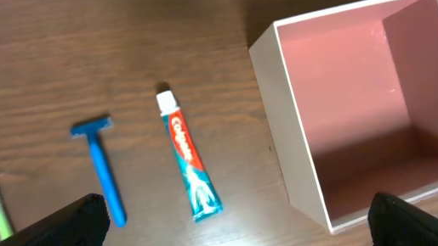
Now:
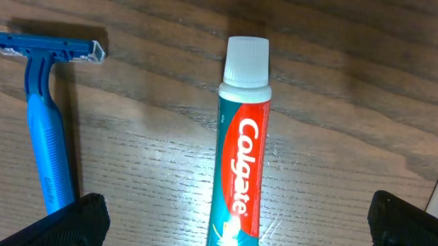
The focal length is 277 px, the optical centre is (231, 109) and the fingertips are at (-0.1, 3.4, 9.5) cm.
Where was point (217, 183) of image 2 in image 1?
[174, 150]
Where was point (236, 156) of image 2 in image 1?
[176, 134]
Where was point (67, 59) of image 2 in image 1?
[99, 129]
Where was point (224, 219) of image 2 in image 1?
[185, 165]
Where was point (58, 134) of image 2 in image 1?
[104, 159]
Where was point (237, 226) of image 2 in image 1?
[192, 166]
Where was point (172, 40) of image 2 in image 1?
[136, 107]
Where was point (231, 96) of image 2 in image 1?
[165, 113]
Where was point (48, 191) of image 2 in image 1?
[106, 186]
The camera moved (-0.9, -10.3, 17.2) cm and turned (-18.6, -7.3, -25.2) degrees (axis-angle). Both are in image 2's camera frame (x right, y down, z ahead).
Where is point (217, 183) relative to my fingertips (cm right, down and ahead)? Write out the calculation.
Same point in image 1: (174, 150)
Lens distortion: small
Without the rotation = (174, 150) rotated by (18.6, 7.3, 25.2) degrees = (216, 41)
Parallax in y = 41 - 183 = -142 px
Pixels from centre = 41 - 109 = -68 px
Depth = (focal length × move down - pixels from centre × move ahead) / parallax = (277 × (-10.3) - (-68) × 17.2) / (-142) = (-2853.1 - (-1169.6)) / (-142) = -1683.5 / (-142) = 11.9 cm
Right of the camera = (x - centre x) × depth / focal length = (217 - 231) × 11.9 / 277 = -0.6 cm
Down from the camera = (y - centre y) × depth / focal length = (183 - 109) × 11.9 / 277 = 3.2 cm
From the fingertips = (right, down, depth) - fingertips = (-0.6, 3.2, 11.9) - (-0.1, 3.4, 9.5) = (-0.5, -0.2, 2.4) cm
Between the fingers? no
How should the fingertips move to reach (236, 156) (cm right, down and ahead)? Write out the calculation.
Same point in image 1: (176, 134)
Lens distortion: small
Without the rotation = (176, 134) rotated by (18.6, 7.3, 25.2) degrees = (224, 27)
Parallax in y = 27 - 156 = -129 px
Pixels from centre = 27 - 109 = -82 px
Depth = (focal length × move down - pixels from centre × move ahead) / parallax = (277 × (-10.3) - (-82) × 17.2) / (-129) = (-2853.1 - (-1410.4)) / (-129) = -1442.7 / (-129) = 11.2 cm
Right of the camera = (x - centre x) × depth / focal length = (236 - 231) × 11.2 / 277 = 0.2 cm
Down from the camera = (y - centre y) × depth / focal length = (156 - 109) × 11.2 / 277 = 1.9 cm
From the fingertips = (right, down, depth) - fingertips = (0.2, 1.9, 11.2) - (-0.1, 3.4, 9.5) = (0.3, -1.5, 1.7) cm
Between the fingers? no
